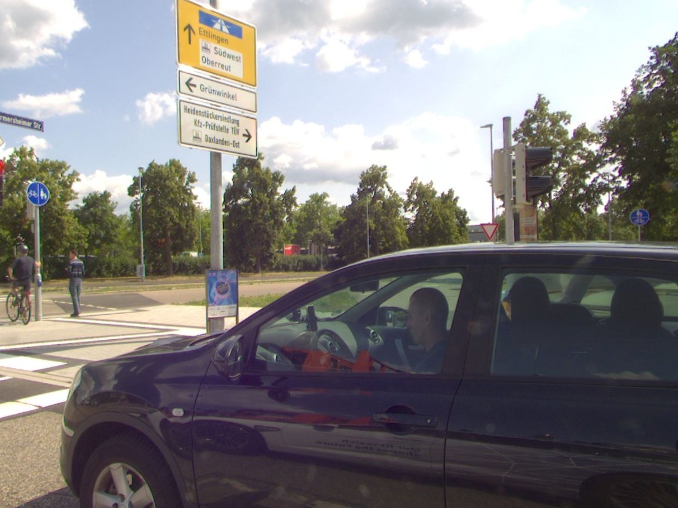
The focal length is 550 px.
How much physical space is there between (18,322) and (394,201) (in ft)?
184

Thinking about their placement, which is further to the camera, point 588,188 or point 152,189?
point 152,189

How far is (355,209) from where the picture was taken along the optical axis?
6586cm

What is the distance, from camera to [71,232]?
39.0 m

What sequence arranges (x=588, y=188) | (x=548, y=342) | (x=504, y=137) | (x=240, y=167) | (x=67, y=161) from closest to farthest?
(x=548, y=342) → (x=504, y=137) → (x=588, y=188) → (x=67, y=161) → (x=240, y=167)

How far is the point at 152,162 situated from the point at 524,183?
4106 cm

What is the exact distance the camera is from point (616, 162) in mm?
36145

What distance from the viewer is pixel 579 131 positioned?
35367mm

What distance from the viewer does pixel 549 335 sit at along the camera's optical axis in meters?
3.20

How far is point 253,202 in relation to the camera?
166ft

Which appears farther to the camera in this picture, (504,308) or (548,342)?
(548,342)

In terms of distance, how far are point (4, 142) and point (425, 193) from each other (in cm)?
6752

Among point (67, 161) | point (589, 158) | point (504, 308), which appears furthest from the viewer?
point (67, 161)

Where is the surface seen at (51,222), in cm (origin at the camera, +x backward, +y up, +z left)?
(-3752, 216, 2061)

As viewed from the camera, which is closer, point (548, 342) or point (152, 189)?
point (548, 342)

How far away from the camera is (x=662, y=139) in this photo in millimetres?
30449

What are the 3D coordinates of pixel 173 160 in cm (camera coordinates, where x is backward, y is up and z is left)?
(-4681, 792, 1447)

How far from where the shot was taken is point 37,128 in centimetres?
1011

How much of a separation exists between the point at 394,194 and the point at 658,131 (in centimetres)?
3978

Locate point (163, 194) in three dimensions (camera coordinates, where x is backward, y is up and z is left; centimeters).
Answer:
(-4314, 461, 1424)

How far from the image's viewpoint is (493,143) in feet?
106

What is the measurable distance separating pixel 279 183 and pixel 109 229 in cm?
1646

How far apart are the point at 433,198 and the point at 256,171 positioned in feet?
104
